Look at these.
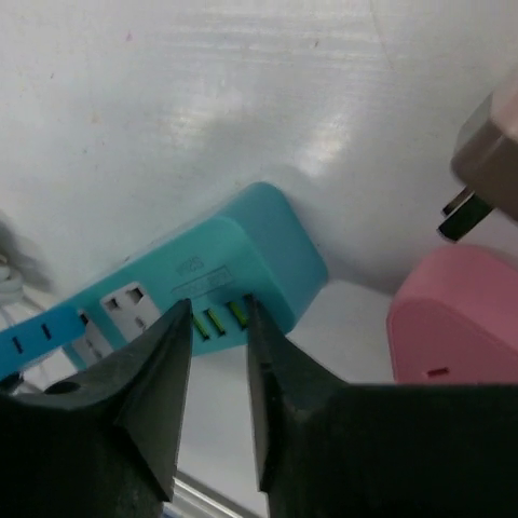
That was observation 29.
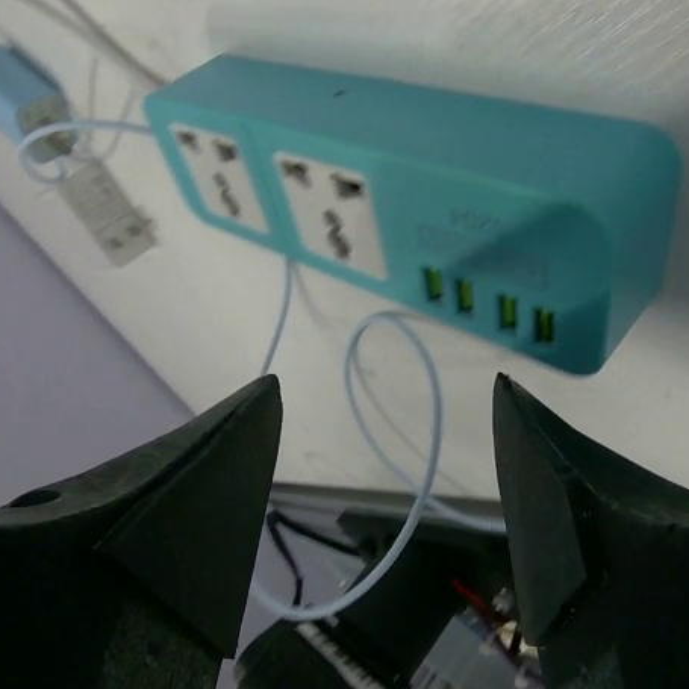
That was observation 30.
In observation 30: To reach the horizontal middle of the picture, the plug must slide right.
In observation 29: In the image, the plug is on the right.
